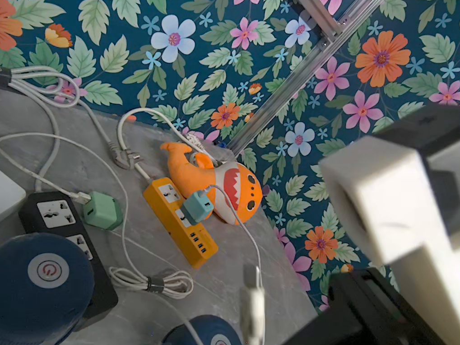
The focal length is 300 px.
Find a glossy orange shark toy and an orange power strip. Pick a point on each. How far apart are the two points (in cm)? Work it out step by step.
Glossy orange shark toy: pixel (230, 176), depth ≈ 60.6 cm
Orange power strip: pixel (194, 240), depth ≈ 50.8 cm
Difference across the image ≈ 11.7 cm
Depth difference = 60.6 − 50.8 = 9.8 cm
Distance = √(difference across the image² + depth difference²) = √(11.7² + 9.8²) = 15.3 cm
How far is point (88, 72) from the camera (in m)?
0.526
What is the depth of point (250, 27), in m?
0.628
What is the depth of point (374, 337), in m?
0.117
